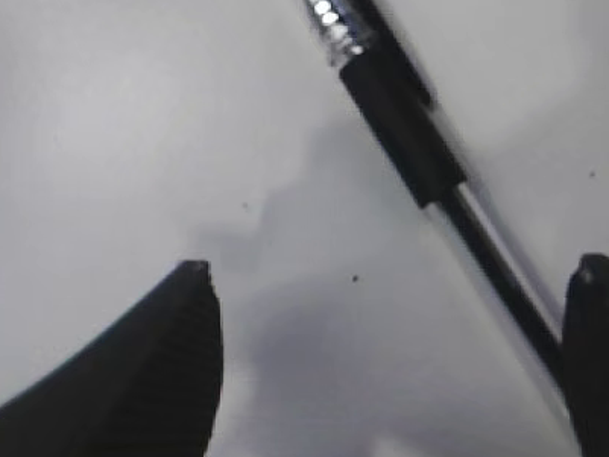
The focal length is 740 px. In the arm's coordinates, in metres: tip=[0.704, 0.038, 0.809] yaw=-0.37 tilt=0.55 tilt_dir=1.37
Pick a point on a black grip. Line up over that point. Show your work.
Black grip: pixel (401, 125)
Going straight down, the gripper lands at: (397, 270)
Gap right in the image: about 0.000 m
Gap up in the image: about 0.027 m
Image right, in the arm's axes = (cos(yaw), sin(yaw)) = (cos(-0.37), sin(-0.37)) = (0.932, -0.362)
Image up, in the arm's axes = (-sin(yaw), cos(yaw)) = (0.362, 0.932)
Move = gap right * image right + gap up * image up = 0.000 * (0.932, -0.362) + 0.027 * (0.362, 0.932) = (0.010, 0.025) m
New position = tip + move = (0.704, 0.038) + (0.010, 0.025) = (0.714, 0.063) m
Distance to move = sqrt(0.010^2 + 0.025^2) = 0.027 m
Lined up already (within 0.02 m)? 0.027 >= 0.02, so no
